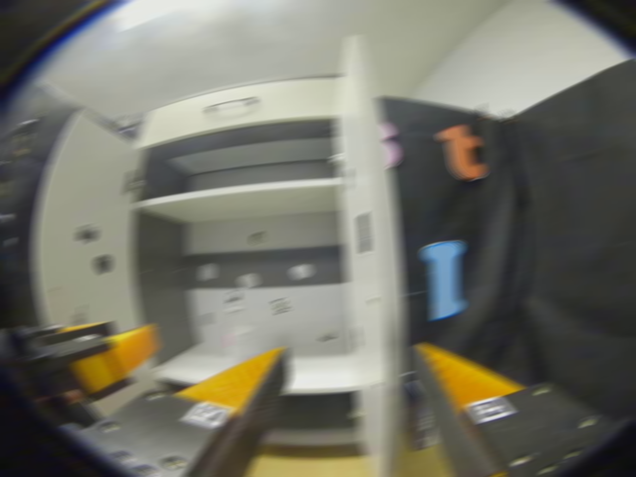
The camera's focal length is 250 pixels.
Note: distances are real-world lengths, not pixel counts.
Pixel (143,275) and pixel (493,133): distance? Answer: Pixel (493,133) lies at a distance from pixel (143,275) of about 1.397 metres.
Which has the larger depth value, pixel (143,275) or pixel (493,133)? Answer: Between pixel (143,275) and pixel (493,133), the more distant from the lens is pixel (493,133).
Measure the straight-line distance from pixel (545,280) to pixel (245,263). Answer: The distance separating pixel (545,280) and pixel (245,263) is roughly 1.108 metres.
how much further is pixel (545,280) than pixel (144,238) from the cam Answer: The extra depth of pixel (545,280) over pixel (144,238) is 0.149 metres.
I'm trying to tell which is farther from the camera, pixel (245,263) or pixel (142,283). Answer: In this photo, of pixel (245,263) and pixel (142,283), the more distant one is pixel (245,263).
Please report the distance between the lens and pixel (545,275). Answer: Along the camera's viewing axis, pixel (545,275) is 0.653 metres out.
